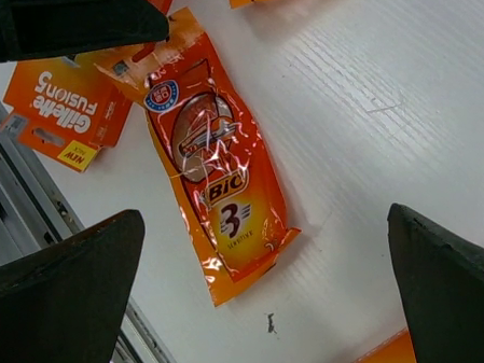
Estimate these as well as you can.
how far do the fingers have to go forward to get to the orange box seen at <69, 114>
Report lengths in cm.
14
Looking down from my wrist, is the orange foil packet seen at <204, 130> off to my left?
Yes
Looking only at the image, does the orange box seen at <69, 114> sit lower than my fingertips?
No
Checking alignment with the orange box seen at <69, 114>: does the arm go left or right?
left
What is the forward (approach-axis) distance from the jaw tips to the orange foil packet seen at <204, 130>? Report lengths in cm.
11
